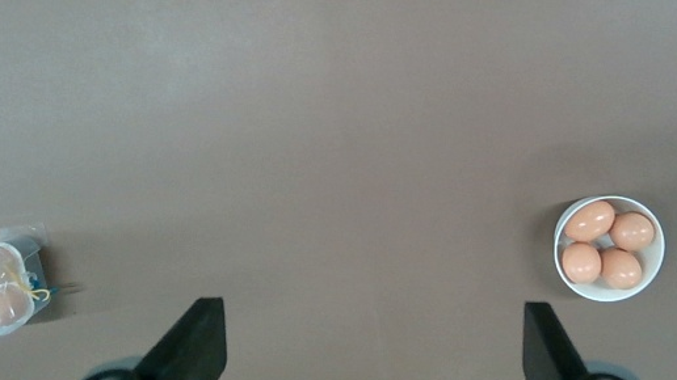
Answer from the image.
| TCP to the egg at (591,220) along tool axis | 14.7 inches |
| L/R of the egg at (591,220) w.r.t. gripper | right |
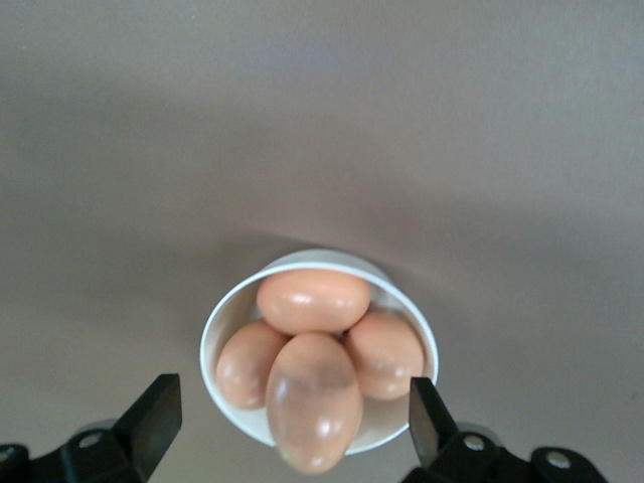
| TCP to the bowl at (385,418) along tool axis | 1.6 inches |
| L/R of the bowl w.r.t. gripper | right |
